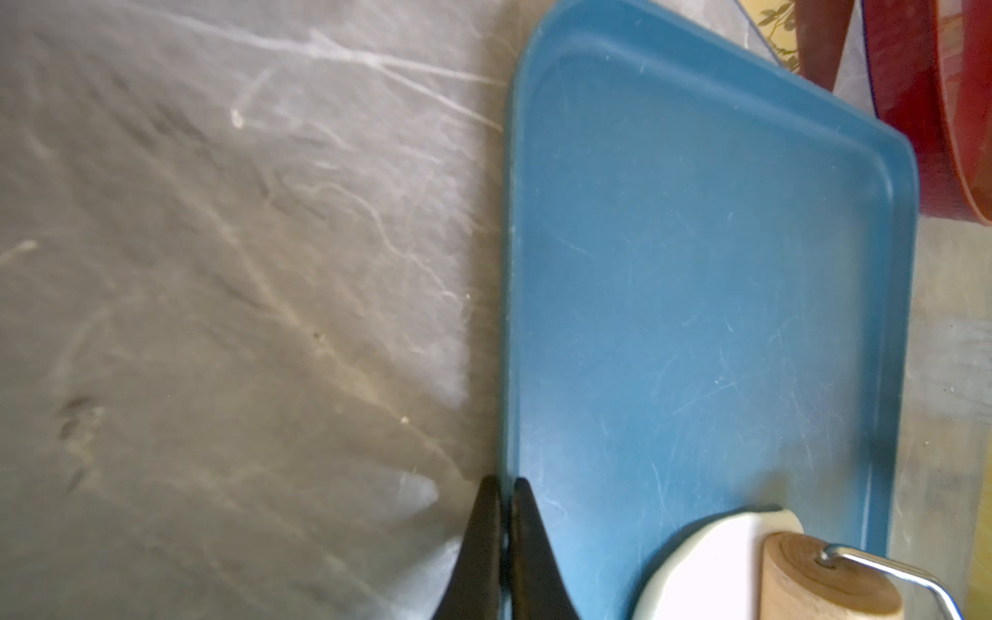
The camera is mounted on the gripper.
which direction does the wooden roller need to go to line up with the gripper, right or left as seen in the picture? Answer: Left
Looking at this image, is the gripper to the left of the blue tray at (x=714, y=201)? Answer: Yes
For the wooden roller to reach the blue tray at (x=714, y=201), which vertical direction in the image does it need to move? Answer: Up
